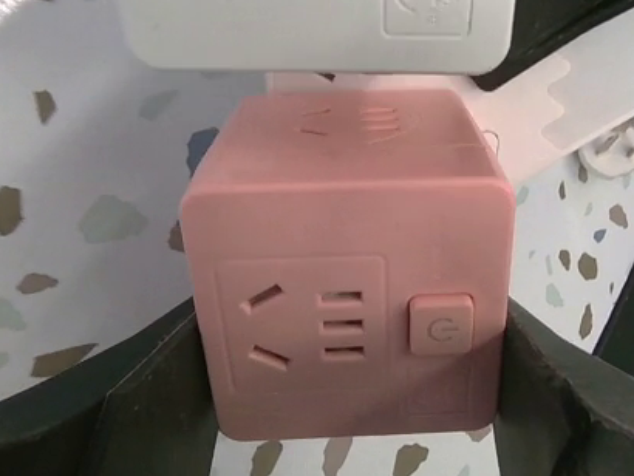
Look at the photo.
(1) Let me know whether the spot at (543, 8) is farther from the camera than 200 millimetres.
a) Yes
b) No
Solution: b)
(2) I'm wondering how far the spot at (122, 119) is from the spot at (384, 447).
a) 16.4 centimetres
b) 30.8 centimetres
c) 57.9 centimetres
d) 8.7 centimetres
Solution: a)
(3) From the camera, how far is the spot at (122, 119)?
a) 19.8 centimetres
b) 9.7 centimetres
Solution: a)
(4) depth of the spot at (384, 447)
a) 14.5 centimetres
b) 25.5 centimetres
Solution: b)
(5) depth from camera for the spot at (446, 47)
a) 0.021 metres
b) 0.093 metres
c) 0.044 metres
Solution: b)
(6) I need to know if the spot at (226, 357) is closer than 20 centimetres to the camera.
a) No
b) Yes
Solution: b)
